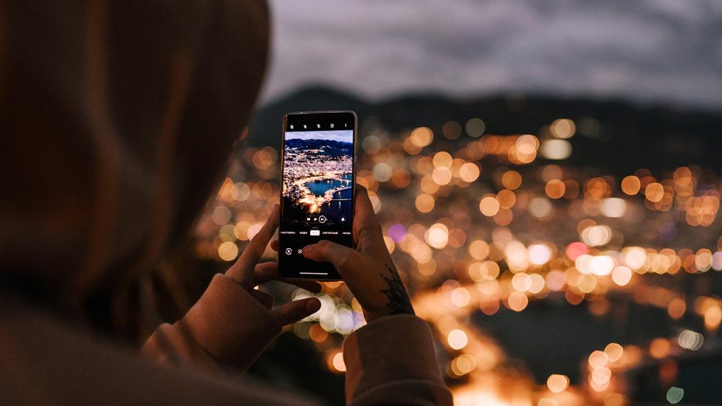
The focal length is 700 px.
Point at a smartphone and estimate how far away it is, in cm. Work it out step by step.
Position in the image: (316, 189)
Endpoints: (305, 278), (324, 112)
Apparent size = sqrt((324 - 305)^2 + (278 - 112)^2) = 167 px
Actual size: about 15.8 cm
Distance from the camera = focal length * actual size / apparent size = 700 * 15.8 / 167 = 66.2 cm
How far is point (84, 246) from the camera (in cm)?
36.7
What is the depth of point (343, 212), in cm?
63.6
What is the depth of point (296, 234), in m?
0.65
